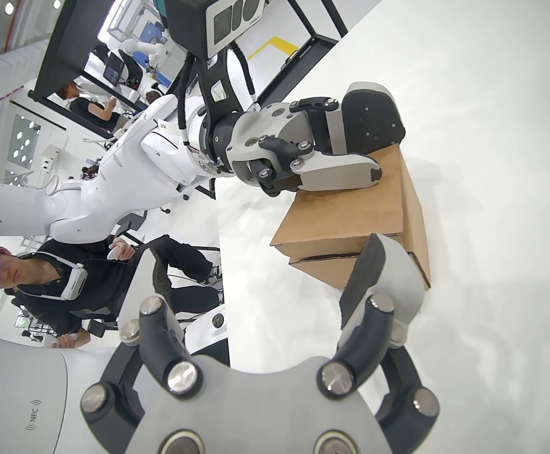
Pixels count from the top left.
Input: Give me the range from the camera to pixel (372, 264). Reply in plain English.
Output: Looking through the camera, pixel (372, 264) is about 86 mm away.
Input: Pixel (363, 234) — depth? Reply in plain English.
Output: In this image, the depth of pixel (363, 234) is roughly 113 mm.
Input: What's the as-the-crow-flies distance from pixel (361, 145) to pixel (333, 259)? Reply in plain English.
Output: The direct distance between pixel (361, 145) and pixel (333, 259) works out to 86 mm.
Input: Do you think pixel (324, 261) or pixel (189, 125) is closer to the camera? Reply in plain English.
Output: In this photo, of pixel (324, 261) and pixel (189, 125), the one closer to the camera is pixel (324, 261).
